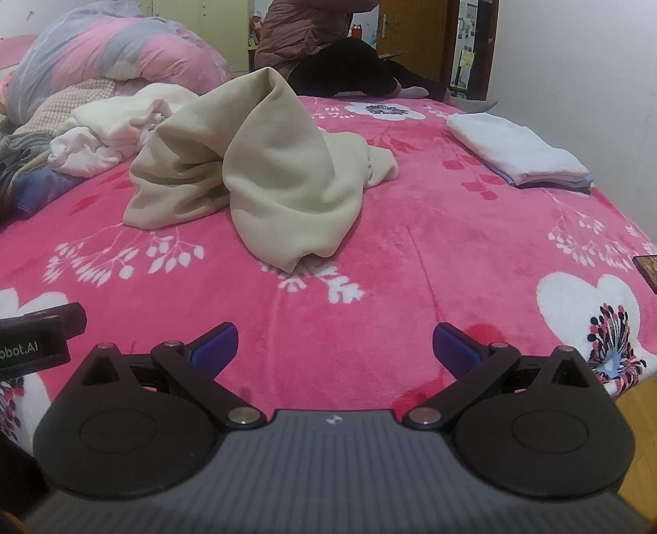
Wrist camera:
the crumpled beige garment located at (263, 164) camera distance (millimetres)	272
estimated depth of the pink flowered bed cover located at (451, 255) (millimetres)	287
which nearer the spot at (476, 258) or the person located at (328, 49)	spot at (476, 258)
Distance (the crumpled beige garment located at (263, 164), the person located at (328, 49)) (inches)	31.4
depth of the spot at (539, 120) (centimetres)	130.3
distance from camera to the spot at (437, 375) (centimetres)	18.6
